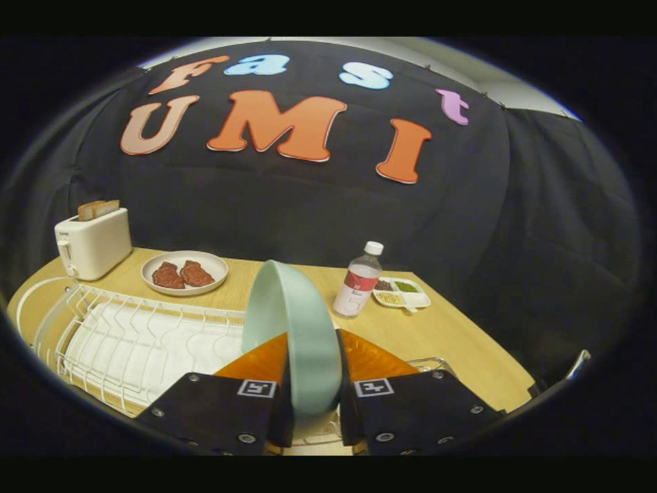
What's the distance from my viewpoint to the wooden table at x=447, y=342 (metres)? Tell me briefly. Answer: I'd say 0.412 metres.
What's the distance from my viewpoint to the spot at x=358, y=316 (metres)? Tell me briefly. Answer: I'd say 0.456 metres.
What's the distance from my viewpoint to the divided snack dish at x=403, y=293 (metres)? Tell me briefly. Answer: I'd say 0.590 metres.
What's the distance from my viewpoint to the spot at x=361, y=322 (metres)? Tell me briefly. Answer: I'd say 0.435 metres.
